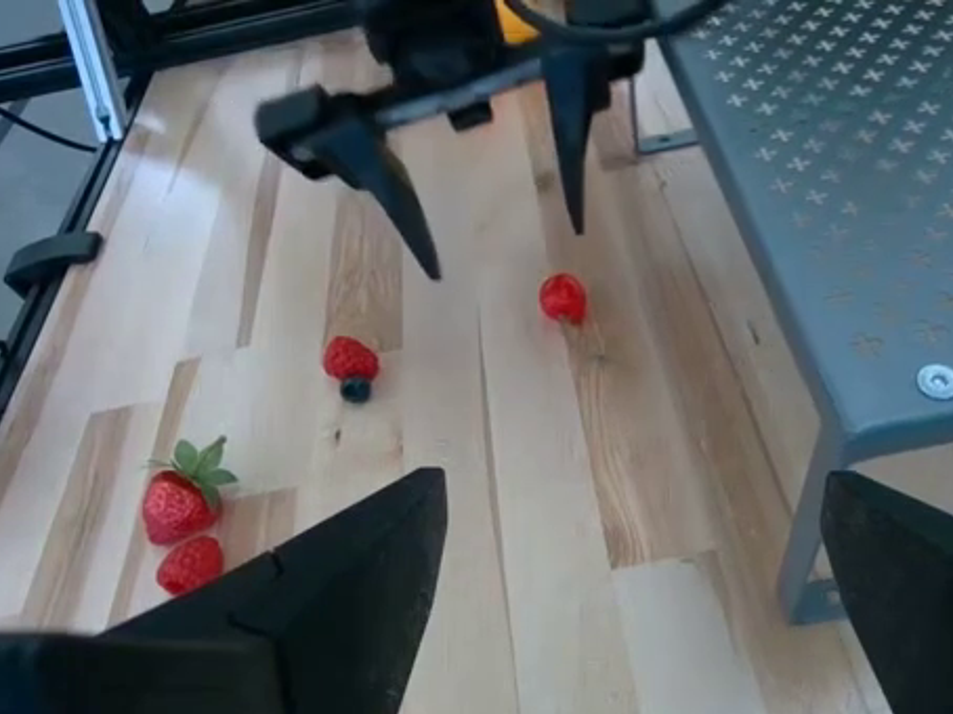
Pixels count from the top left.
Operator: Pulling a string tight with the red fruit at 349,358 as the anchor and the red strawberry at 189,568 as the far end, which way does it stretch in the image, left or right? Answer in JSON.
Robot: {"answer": "left"}
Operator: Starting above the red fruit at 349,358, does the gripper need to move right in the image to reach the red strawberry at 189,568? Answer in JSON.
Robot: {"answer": "no"}
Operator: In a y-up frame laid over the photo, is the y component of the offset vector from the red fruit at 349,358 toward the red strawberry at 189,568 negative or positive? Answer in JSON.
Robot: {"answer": "negative"}
